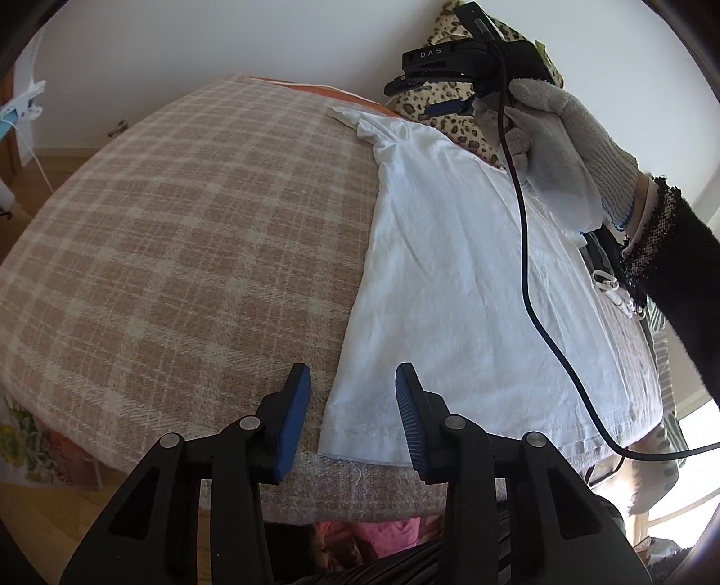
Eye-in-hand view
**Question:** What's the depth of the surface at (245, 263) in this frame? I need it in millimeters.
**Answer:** About 148 millimeters from the camera.

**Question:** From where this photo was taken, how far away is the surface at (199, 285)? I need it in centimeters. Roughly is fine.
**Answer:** Maybe 13 centimeters.

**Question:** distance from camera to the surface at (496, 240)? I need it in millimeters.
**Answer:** Somewhere near 264 millimeters.

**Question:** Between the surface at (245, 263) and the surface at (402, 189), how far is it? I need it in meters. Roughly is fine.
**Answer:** About 0.18 meters, straight-line.

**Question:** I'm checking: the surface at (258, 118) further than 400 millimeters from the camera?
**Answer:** no

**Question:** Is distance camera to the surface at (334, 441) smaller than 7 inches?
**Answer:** yes

